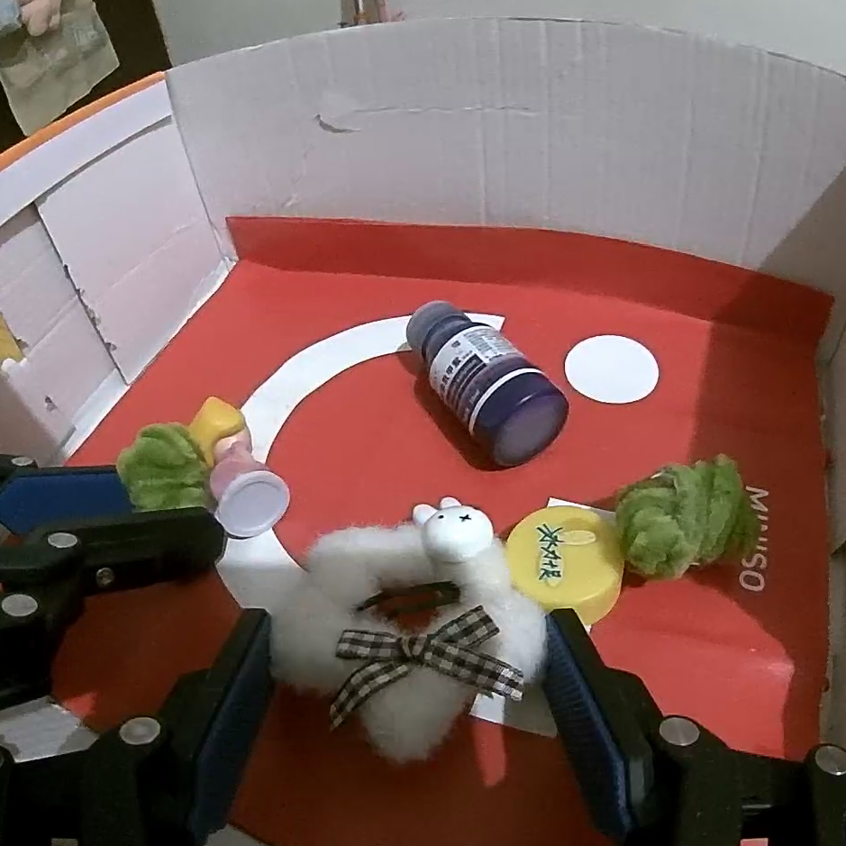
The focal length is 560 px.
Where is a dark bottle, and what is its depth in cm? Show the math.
Position in the image: (486, 381)
Opposite edges: (447, 409), (516, 347)
Apparent size = sqrt((516 - 447)**2 + (409 - 347)**2) = 93 px
True size ~ 2.6 cm
Distance from the camera = focal length * true size / apparent size = 560 * 2.6 / 93 = 15.7 cm
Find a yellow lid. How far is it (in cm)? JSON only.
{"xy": [562, 561], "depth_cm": 12.3}
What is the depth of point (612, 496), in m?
0.148
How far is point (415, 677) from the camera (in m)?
0.099
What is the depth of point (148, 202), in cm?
19.7
